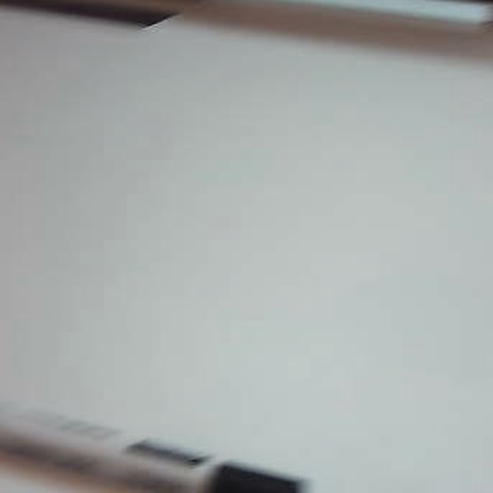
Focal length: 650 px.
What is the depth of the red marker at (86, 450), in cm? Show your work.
Actual span ≈ 1.7 cm
Edge pixels: (81, 472), (93, 425)
Span in pixels = √((93 − 81)² + (472 − 425)²) = 49 px
Distance from the camera = focal length × actual span / span in pixels = 650 × 1.7 / 49 = 22.6 cm
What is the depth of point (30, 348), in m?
0.295
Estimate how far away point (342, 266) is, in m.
0.343
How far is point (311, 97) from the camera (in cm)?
51.9
